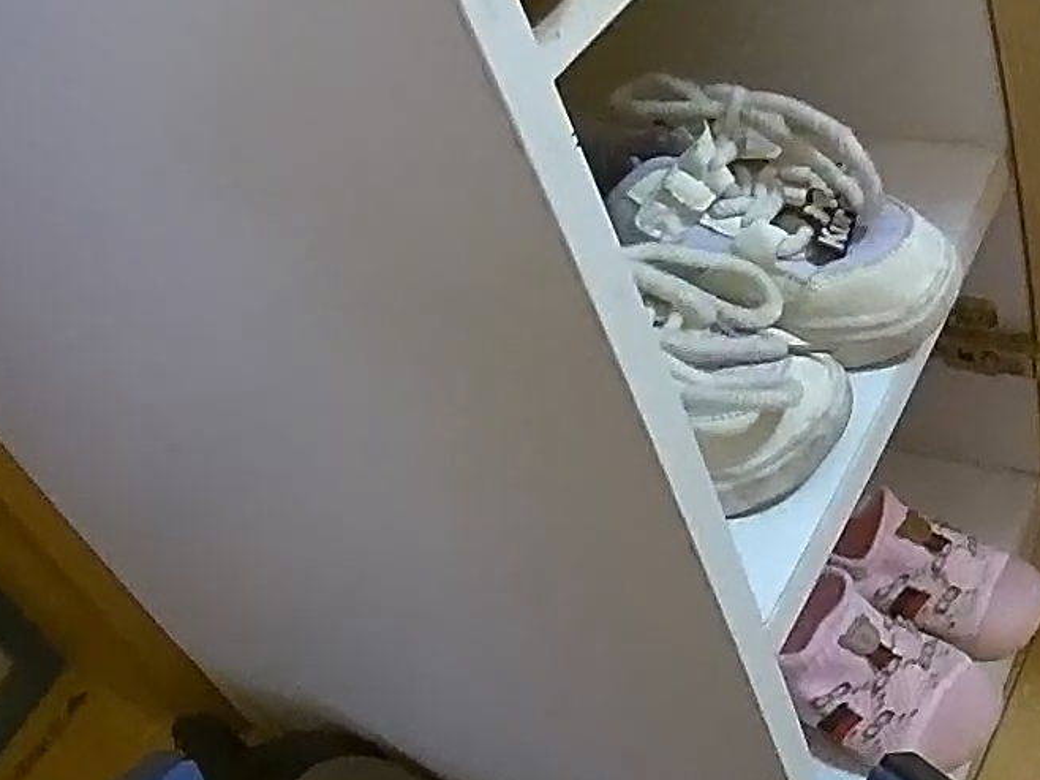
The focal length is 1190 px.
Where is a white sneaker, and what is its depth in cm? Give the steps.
Location: (768, 182)
Endpoints: (613, 115), (952, 306)
Apparent size = sqrt((952 - 613)^2 + (306 - 115)^2) = 389 px
Real size ≈ 14.6 cm
Depth = focal length * real size / apparent size = 1190 * 14.6 / 389 = 44.7 cm
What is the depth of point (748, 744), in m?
0.386
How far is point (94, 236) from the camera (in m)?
0.362
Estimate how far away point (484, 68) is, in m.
0.213
